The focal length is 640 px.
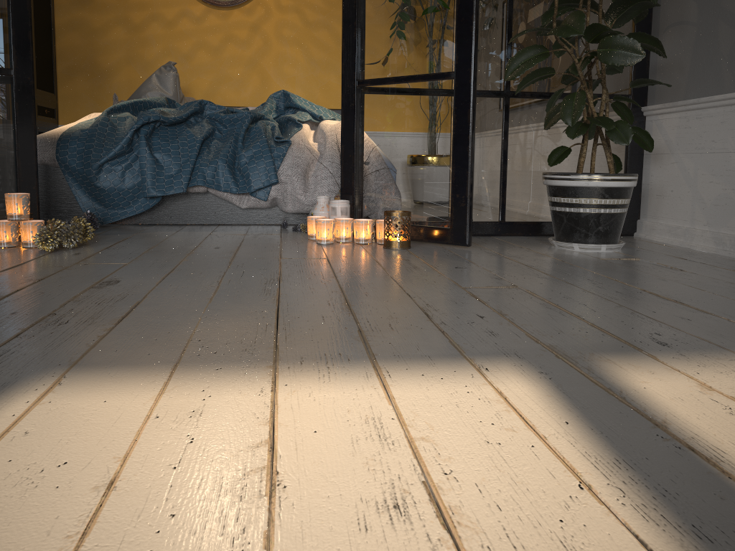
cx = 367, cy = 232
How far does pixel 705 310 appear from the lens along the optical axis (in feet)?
4.70

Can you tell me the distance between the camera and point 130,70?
5.12 metres

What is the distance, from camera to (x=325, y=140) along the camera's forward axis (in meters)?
3.23

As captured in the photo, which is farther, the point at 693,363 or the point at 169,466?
the point at 693,363

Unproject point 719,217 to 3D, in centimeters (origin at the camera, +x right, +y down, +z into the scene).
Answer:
(134, -5, 242)

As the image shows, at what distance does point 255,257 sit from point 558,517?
66.1 inches

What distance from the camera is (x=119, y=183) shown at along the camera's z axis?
3014 mm

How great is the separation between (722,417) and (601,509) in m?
0.32

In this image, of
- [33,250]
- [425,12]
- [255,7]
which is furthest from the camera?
[255,7]

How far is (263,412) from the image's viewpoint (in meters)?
0.82

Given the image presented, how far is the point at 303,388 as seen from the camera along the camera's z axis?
2.97 feet

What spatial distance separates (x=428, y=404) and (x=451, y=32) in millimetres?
1858

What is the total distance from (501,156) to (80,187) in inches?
78.7

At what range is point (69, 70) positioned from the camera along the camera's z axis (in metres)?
5.06

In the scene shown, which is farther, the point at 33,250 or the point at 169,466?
the point at 33,250

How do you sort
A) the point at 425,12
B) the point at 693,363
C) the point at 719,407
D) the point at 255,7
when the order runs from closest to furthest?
the point at 719,407 < the point at 693,363 < the point at 425,12 < the point at 255,7

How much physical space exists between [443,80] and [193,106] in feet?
4.78

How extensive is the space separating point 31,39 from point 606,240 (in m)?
2.40

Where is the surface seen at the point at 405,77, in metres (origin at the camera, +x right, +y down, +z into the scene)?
(0.15, -0.62, 2.54)

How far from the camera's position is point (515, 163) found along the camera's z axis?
9.42ft

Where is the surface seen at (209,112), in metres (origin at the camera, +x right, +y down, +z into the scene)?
(-0.84, -0.64, 3.38)

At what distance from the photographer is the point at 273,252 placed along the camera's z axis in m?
2.28

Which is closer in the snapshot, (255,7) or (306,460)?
(306,460)
